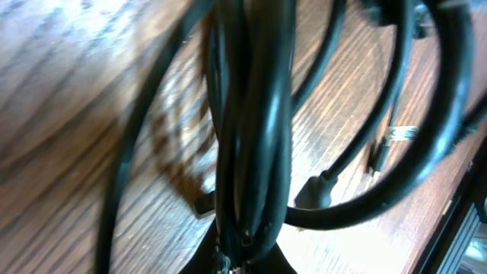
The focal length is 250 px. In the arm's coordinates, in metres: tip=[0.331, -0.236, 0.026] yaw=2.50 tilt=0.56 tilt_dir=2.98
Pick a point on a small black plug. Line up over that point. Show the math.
Small black plug: pixel (313, 198)
Spot straight below the gripper: (206, 189)
Error right in the image ≈ 0.073 m
Error up in the image ≈ -0.021 m
Image right, in the arm's axes = (cos(yaw), sin(yaw)) = (cos(2.50), sin(2.50)) = (-0.801, 0.598)
Image up, in the arm's axes = (-sin(yaw), cos(yaw)) = (-0.598, -0.801)
Move = error right * image right + error up * image up = 0.073 * (-0.801, 0.598) + (-0.021) * (-0.598, -0.801) = (-0.046, 0.060) m
New position = tip + move = (0.331, -0.236) + (-0.046, 0.060) = (0.285, -0.176) m
Distance to move = sqrt((-0.046)^2 + 0.060^2) = 0.076 m
Lined up before moving (within 0.02 m)? 0.076 >= 0.02, so no
